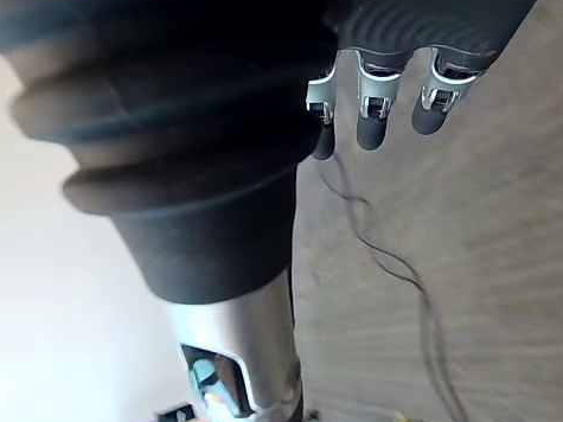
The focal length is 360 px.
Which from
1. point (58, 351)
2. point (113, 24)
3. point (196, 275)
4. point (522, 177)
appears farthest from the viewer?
point (58, 351)

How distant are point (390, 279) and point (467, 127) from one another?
54.7cm

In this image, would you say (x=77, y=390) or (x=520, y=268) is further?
(x=77, y=390)

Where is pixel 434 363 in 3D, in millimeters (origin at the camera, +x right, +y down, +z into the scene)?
(465, 464, 1070)

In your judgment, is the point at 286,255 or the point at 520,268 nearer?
the point at 286,255

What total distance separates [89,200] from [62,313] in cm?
218.8

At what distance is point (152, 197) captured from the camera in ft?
0.207

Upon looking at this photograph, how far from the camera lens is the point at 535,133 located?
27.26 inches

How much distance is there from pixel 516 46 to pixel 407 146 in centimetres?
34.5

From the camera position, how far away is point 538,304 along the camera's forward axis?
0.750 meters

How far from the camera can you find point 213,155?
61 mm

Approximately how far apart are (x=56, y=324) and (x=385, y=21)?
2229 millimetres

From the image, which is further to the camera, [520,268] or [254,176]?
[520,268]

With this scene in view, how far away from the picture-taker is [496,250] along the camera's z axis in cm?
81.3

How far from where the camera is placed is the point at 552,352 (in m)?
0.744

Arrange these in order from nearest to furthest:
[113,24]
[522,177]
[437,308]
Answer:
1. [113,24]
2. [522,177]
3. [437,308]

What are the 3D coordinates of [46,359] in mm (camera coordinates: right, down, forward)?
(-1188, 756, 1833)

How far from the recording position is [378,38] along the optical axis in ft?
0.282

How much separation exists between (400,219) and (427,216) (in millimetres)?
109

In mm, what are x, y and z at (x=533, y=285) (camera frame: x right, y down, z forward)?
(538, 158, 750)

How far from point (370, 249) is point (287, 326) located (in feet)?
3.698

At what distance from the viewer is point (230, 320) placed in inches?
3.89

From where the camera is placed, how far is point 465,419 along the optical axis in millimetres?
1000
